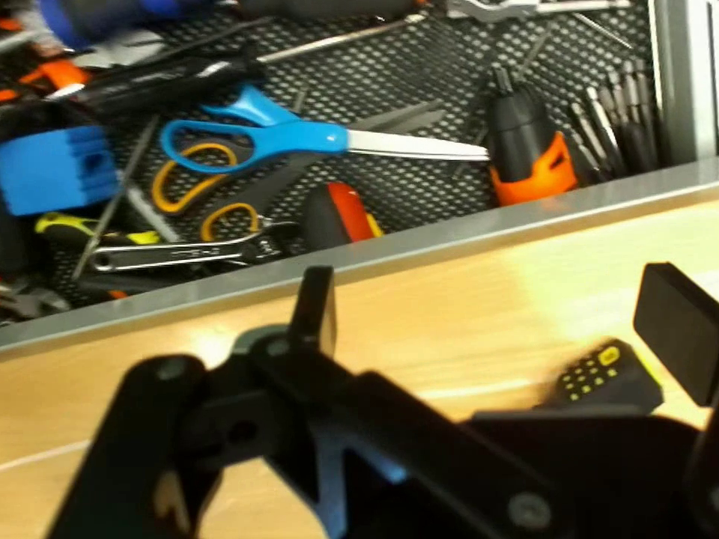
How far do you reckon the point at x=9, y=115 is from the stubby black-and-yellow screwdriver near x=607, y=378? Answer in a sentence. The segment joining the point at x=9, y=115 and the stubby black-and-yellow screwdriver near x=607, y=378 has a length of 41.1 cm.
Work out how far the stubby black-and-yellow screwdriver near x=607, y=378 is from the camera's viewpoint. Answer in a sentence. The distance between the lens and the stubby black-and-yellow screwdriver near x=607, y=378 is 25.6 cm.
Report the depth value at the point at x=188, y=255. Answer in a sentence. The point at x=188, y=255 lies at roughly 41.9 cm from the camera.
